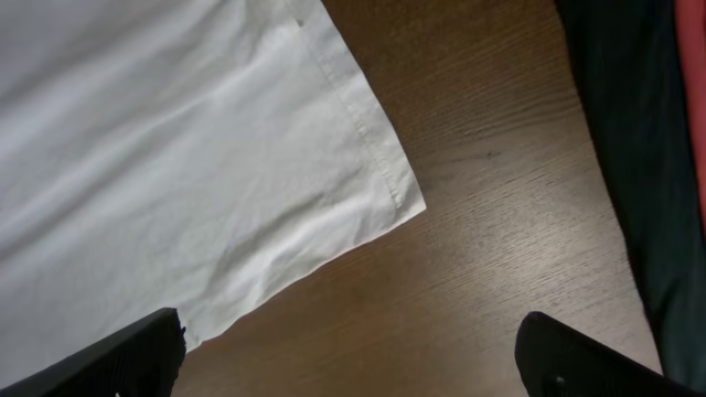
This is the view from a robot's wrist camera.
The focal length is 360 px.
Measured against the claw, the cloth located at <204, 165> lies left.
Along the gripper's pointing direction, the cloth located at <204, 165> lies ahead of the fingertips by 14.4 centimetres.
